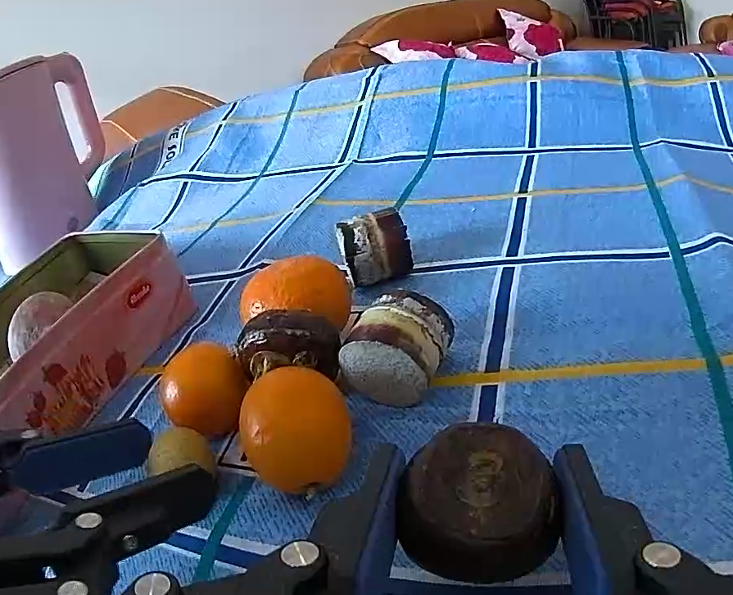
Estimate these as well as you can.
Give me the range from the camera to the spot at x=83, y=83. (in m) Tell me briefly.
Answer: Looking through the camera, the spot at x=83, y=83 is about 0.519 meters away.
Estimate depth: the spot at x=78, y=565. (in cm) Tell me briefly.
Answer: Seen from the camera, the spot at x=78, y=565 lies at a depth of 9.4 centimeters.
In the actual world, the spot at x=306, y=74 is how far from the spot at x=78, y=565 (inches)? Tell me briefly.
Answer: The 3D distance between the spot at x=306, y=74 and the spot at x=78, y=565 comes to 108.0 inches.
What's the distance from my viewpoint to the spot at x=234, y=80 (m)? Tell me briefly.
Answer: Looking through the camera, the spot at x=234, y=80 is about 2.349 meters away.
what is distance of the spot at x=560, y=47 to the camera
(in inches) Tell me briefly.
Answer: The estimated depth of the spot at x=560, y=47 from the camera is 106.7 inches.
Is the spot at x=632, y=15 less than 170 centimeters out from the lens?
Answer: no
